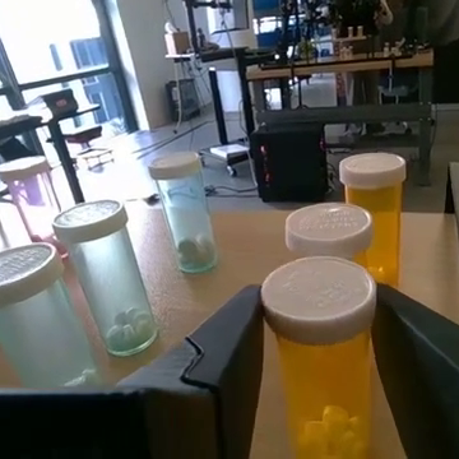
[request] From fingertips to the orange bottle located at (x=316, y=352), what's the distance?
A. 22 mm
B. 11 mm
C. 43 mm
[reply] A. 22 mm
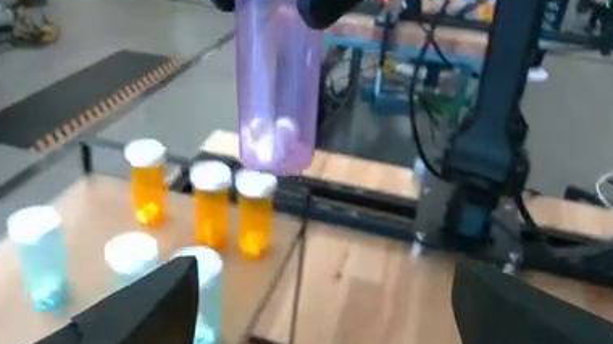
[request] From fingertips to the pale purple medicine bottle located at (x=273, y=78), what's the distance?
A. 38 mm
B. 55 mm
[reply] B. 55 mm
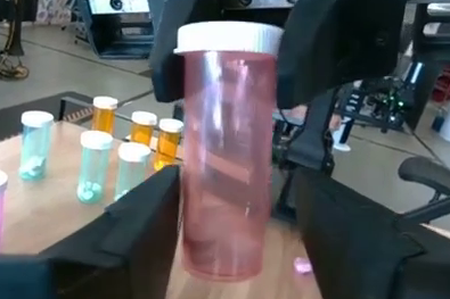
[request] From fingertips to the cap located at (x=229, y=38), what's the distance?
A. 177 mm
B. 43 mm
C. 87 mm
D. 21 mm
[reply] B. 43 mm
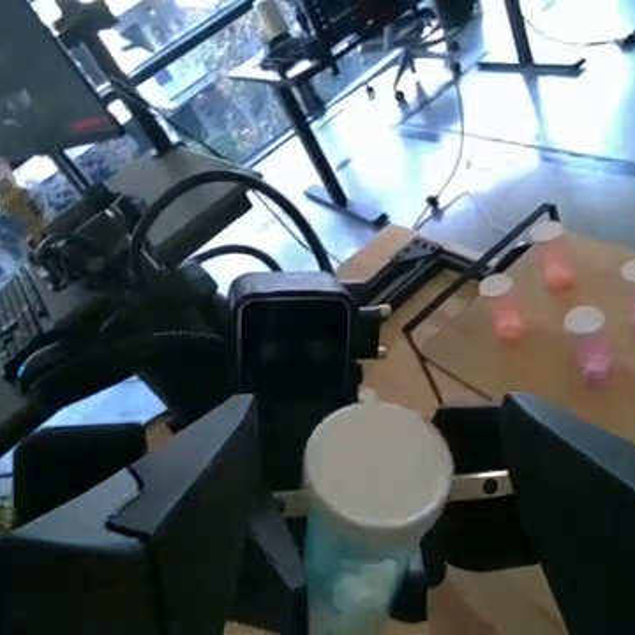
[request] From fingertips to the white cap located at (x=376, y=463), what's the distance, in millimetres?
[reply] 14 mm.
